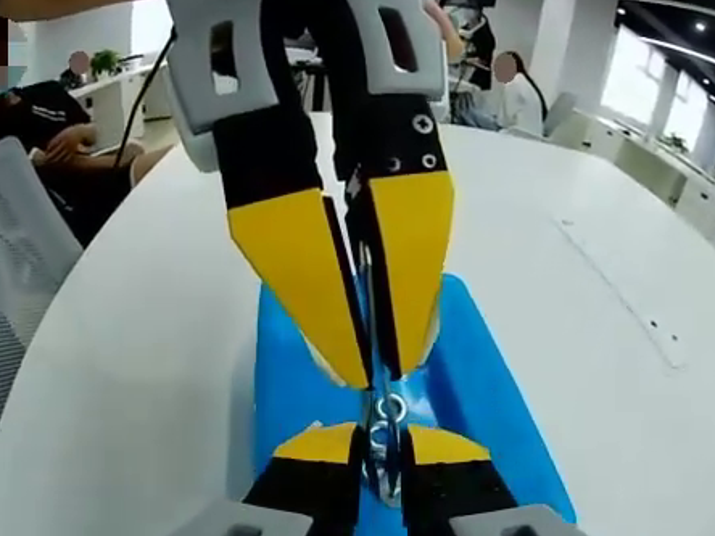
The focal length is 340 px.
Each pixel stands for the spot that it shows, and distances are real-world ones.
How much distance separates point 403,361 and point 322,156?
472mm

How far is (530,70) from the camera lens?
3374 millimetres

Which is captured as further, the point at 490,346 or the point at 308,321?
the point at 490,346

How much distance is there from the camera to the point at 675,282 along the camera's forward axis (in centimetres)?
33.2

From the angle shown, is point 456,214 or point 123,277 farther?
point 456,214

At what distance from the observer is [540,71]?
322.1 cm

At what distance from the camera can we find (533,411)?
0.19m

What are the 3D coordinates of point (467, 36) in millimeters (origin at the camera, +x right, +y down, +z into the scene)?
(603, -1345, 1551)

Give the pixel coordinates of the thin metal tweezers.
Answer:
(379, 449)

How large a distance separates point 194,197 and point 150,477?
0.32 m

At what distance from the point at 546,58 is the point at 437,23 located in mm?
4434

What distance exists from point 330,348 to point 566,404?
8.15 inches

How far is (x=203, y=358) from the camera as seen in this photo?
20.5 cm

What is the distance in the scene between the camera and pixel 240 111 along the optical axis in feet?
0.23

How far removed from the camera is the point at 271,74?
73 mm

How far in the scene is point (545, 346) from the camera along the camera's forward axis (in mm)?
236

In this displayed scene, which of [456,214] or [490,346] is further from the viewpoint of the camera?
[456,214]

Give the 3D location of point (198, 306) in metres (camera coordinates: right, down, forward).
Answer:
(-0.122, 0.029, 0.240)
